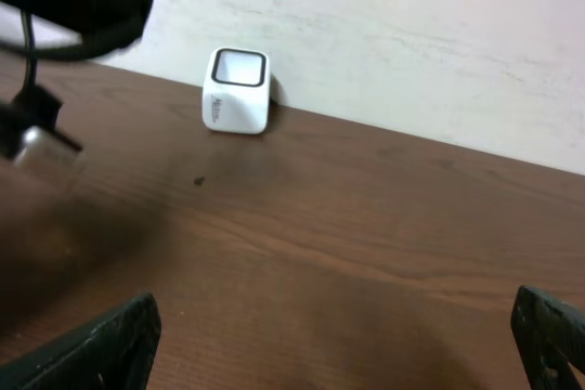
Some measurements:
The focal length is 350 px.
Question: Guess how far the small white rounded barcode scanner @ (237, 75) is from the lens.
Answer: approximately 49 centimetres

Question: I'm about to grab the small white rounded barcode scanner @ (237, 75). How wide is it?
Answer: approximately 9 centimetres

